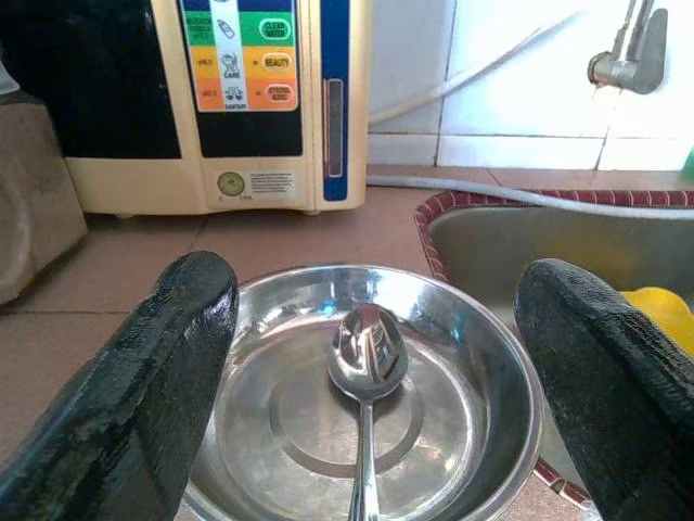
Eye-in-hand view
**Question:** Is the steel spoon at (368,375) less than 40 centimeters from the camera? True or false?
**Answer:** true

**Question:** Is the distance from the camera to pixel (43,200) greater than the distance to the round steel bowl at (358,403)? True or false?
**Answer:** true

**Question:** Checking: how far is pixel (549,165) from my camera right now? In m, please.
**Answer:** 0.508 meters

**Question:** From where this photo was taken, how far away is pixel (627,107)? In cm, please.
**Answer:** 47.9 centimeters

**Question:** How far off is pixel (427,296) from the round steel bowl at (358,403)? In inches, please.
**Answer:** 2.8 inches

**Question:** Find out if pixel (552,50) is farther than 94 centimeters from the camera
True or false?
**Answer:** false

